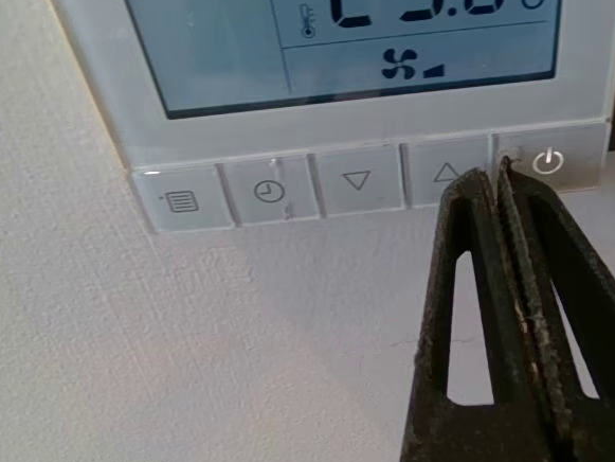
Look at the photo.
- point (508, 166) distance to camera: 0.116 m.
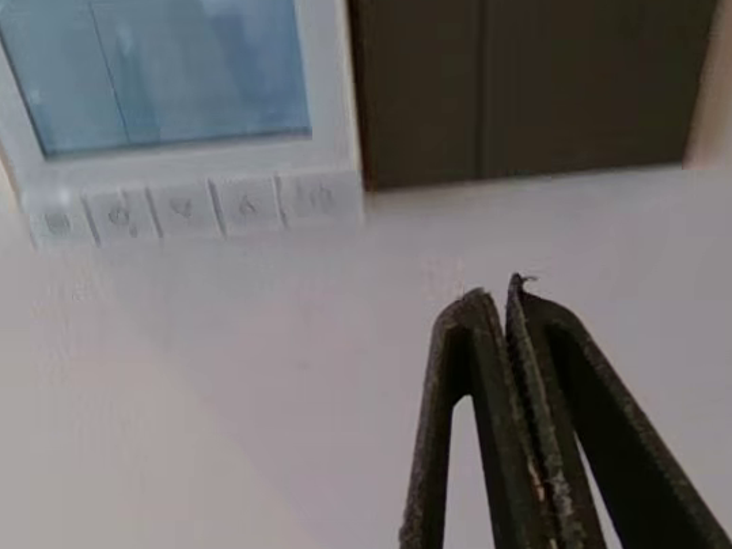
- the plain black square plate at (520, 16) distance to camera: 0.198 m.
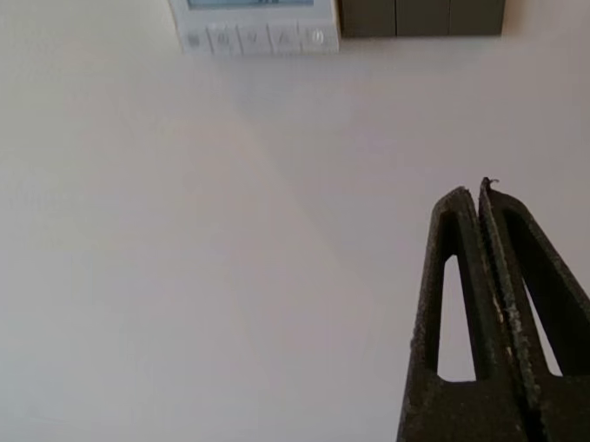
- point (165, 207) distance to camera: 0.371 m.
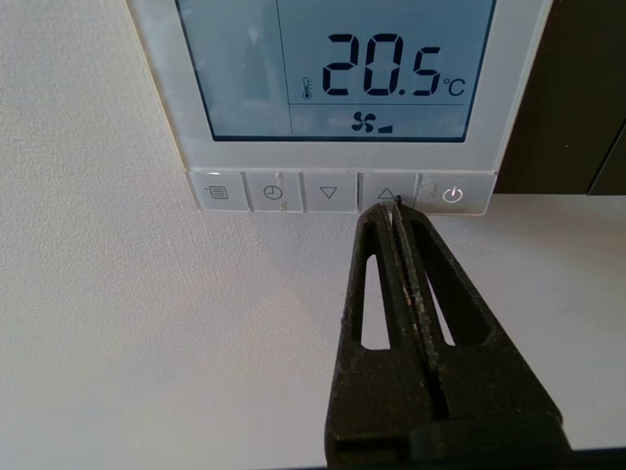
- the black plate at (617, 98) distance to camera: 0.098 m.
